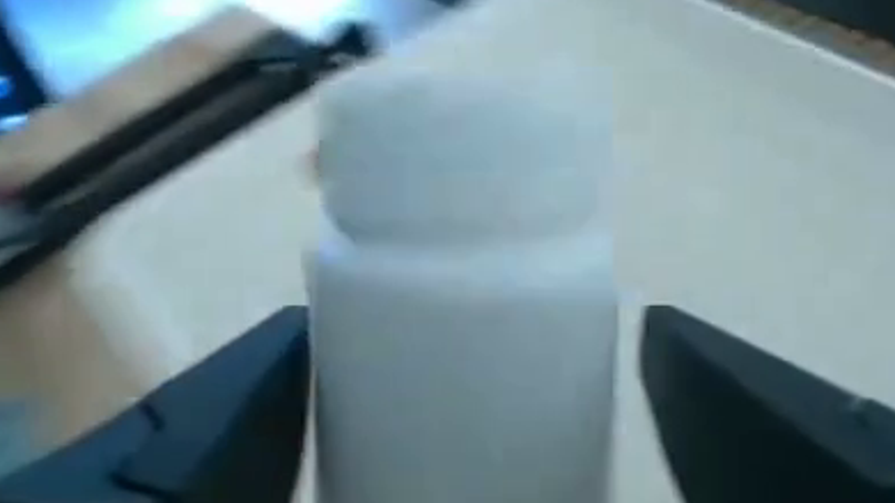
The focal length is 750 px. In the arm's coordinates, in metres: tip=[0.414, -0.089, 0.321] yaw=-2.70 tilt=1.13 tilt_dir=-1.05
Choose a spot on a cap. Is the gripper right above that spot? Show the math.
Cap: pixel (464, 155)
Where the gripper would land: (497, 350)
Gap right in the image ≈ 0.000 m
Gap up in the image ≈ 0.004 m
Image right, in the arm's axes = (cos(yaw), sin(yaw)) = (cos(-2.70), sin(-2.70)) = (-0.904, -0.427)
Image up, in the arm's axes = (-sin(yaw), cos(yaw)) = (0.427, -0.904)
Move = gap right × image right + gap up × image up = 0.000 × (-0.904, -0.427) + 0.004 × (0.427, -0.904) = (0.002, -0.004) m
New position = tip + move = (0.414, -0.089) + (0.002, -0.004) = (0.416, -0.093) m
Length of the move = √(0.002² + (-0.004)²) = 0.004 m
Lined up (within 0.02 m)? 0.004 < 0.02, so yes
